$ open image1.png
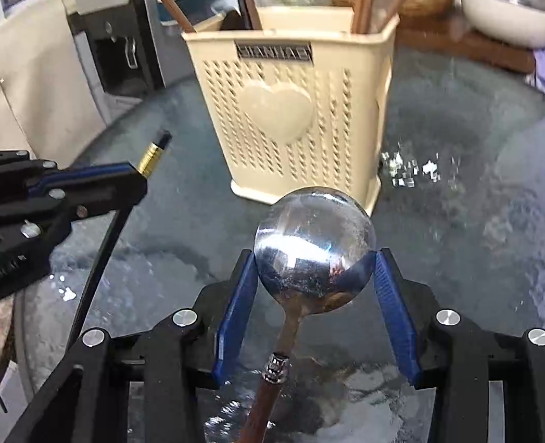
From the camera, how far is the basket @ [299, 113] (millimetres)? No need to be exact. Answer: That's 199 mm.
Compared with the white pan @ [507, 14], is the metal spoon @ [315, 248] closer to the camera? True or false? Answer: True.
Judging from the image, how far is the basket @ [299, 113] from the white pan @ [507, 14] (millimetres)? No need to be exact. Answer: ~638 mm
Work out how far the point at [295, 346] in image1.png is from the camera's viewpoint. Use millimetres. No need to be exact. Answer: 203 mm or so.
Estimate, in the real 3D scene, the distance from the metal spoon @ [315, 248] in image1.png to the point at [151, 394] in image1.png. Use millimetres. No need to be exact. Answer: Around 75 mm.
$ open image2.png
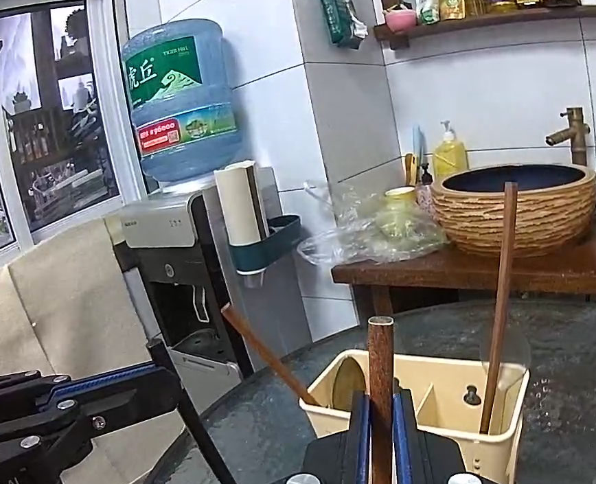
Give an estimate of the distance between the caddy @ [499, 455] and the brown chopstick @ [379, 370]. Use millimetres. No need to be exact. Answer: Just about 143 mm.
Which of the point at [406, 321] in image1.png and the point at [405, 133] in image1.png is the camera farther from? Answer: The point at [405, 133] in image1.png sits farther back.
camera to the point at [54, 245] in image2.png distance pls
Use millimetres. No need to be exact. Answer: Around 949 mm.
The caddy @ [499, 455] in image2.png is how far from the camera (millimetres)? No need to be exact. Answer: That's 192 mm.
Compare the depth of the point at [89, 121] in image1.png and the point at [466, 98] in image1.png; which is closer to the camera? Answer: The point at [466, 98] in image1.png is closest.
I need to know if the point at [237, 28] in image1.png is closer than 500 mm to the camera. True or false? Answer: True.
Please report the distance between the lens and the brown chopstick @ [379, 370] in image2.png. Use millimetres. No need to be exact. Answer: The brown chopstick @ [379, 370] in image2.png sits about 112 mm away.
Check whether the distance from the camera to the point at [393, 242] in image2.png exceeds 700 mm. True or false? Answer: True.
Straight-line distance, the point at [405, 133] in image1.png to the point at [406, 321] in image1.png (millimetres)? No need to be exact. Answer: Straight line: 309 mm.
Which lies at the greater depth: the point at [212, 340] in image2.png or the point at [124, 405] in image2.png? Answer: The farther one is the point at [212, 340] in image2.png.
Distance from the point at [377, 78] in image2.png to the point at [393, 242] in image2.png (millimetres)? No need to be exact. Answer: About 535 mm apart.
